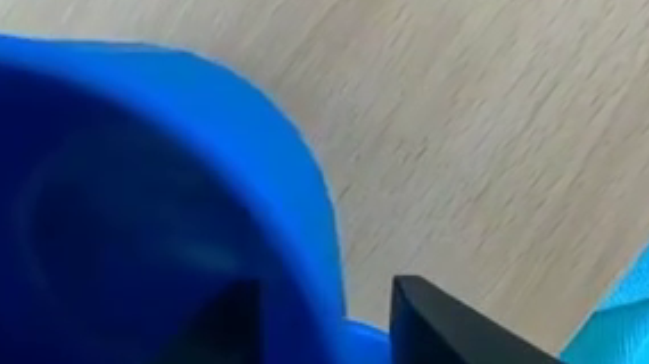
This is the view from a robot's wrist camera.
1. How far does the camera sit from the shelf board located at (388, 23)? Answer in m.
0.162 m
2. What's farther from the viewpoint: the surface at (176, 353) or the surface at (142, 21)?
The surface at (142, 21)
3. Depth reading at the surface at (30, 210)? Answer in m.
0.141 m
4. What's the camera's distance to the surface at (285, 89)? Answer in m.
0.164 m
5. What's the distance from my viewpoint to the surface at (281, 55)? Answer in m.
0.163 m
